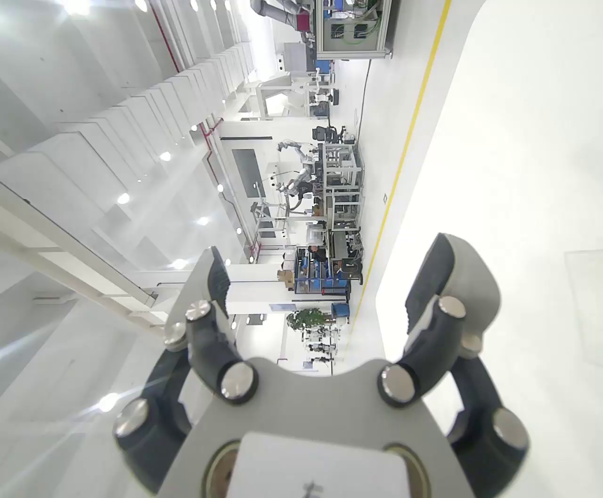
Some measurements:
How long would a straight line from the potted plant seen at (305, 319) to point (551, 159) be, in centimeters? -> 665.0 cm
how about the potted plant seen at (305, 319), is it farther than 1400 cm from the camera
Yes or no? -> no
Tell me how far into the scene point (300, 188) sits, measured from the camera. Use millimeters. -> 4369 mm
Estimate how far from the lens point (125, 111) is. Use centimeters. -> 402.9 cm
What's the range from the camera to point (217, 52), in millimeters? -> 6741 mm
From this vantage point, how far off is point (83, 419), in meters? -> 3.954 m
